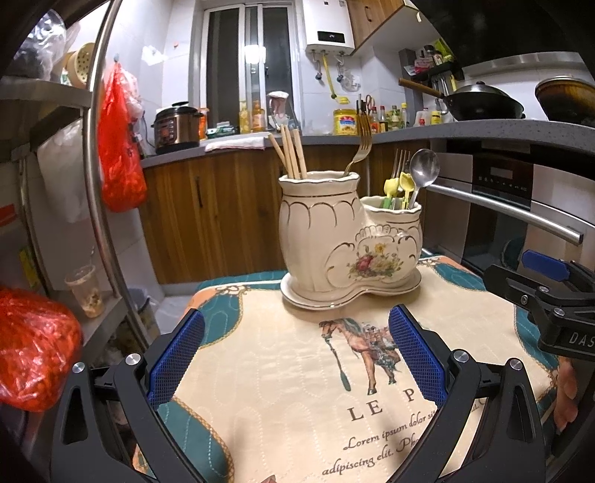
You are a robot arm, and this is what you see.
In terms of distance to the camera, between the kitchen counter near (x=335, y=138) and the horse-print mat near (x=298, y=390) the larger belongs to the kitchen counter.
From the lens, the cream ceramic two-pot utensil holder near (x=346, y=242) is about 21.6 centimeters away.
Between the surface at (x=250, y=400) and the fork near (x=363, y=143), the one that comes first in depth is the surface at (x=250, y=400).
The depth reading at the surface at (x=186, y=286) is 117.5 centimeters.
